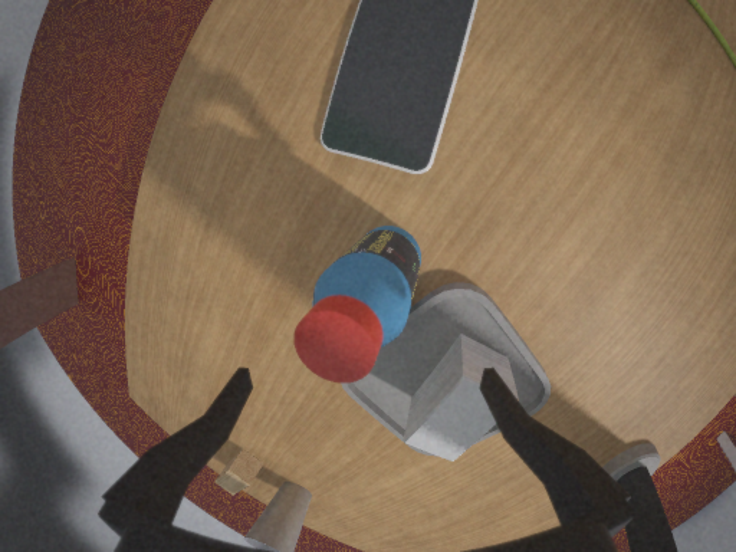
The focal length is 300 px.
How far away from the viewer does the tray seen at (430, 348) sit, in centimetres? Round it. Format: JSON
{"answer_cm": 22}

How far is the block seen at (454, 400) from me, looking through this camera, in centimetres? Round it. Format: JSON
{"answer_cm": 17}

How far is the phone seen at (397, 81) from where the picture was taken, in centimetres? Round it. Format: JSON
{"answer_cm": 15}

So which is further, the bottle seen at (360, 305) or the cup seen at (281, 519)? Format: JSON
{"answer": "cup"}

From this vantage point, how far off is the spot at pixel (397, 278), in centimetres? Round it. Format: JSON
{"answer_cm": 12}

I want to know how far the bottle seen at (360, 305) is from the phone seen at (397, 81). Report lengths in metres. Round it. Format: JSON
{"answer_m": 0.14}

